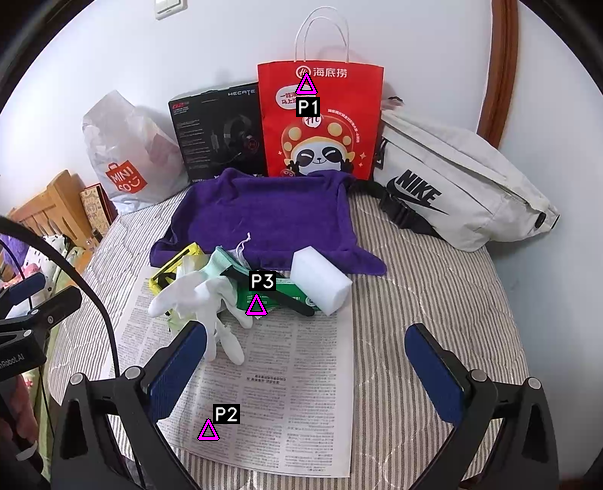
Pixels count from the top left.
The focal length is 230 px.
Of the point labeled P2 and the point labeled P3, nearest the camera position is the point labeled P2.
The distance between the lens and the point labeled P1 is 355 mm.
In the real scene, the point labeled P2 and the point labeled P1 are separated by 551 mm, point to point.
